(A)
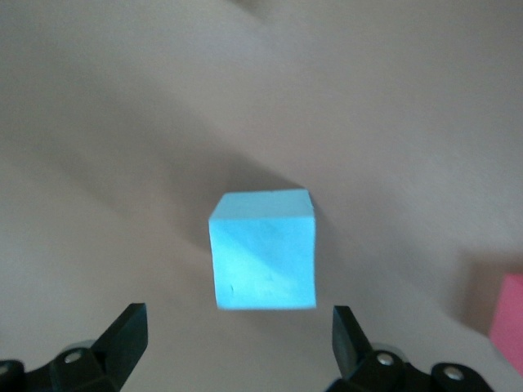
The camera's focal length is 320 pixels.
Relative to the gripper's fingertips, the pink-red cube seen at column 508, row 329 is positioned 20 cm to the right, 5 cm down and 6 cm forward.
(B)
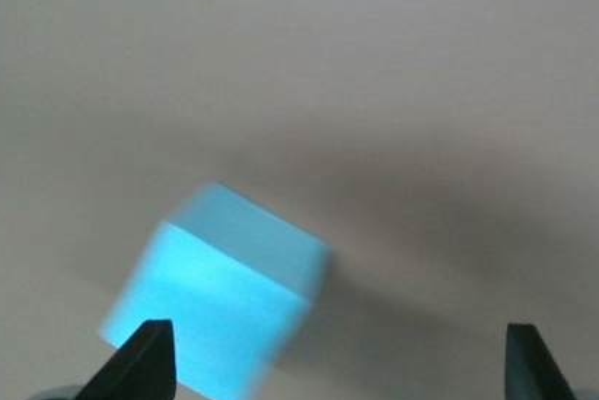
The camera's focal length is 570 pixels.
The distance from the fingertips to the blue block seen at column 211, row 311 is 8 cm.
